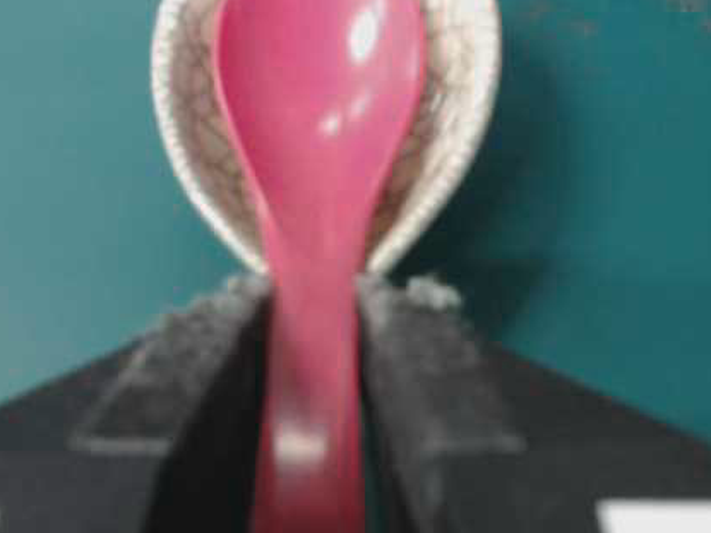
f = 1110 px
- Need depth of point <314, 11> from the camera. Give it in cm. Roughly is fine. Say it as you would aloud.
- Twenty-one centimetres
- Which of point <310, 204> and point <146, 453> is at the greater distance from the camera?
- Point <310, 204>
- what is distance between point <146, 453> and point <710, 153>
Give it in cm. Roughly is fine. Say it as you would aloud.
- Sixteen centimetres
